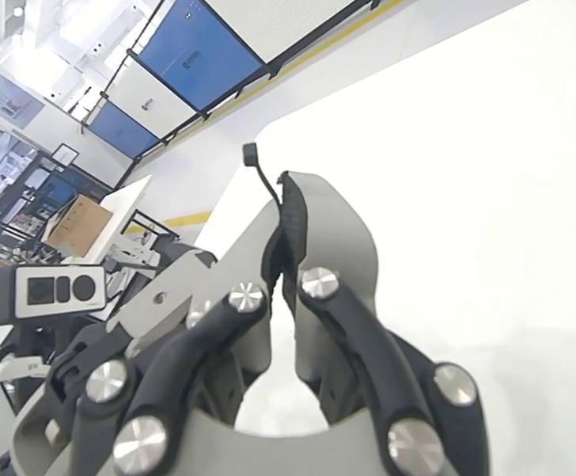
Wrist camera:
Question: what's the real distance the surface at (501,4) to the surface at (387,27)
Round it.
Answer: 0.7 metres

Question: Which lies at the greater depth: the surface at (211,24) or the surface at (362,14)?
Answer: The surface at (211,24)

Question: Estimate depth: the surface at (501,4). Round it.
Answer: 1.4 metres

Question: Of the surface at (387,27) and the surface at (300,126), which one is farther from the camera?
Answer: The surface at (387,27)

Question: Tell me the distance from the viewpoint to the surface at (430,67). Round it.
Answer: 0.4 metres

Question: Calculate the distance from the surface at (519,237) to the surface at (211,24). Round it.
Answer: 3.1 metres

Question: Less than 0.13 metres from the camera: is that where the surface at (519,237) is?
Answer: No

